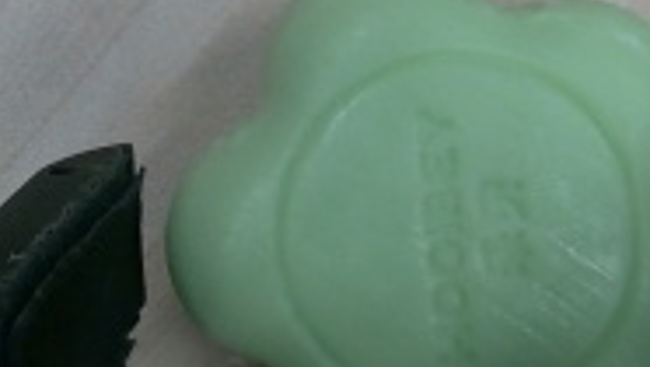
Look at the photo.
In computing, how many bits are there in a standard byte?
There are eight bits in a standard byte.
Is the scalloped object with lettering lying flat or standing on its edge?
It is lying flat.
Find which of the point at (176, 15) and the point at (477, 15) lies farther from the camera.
The point at (176, 15).
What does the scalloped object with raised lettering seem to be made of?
Soap
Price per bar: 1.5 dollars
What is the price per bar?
1.5 dollars
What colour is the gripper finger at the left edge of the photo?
Black
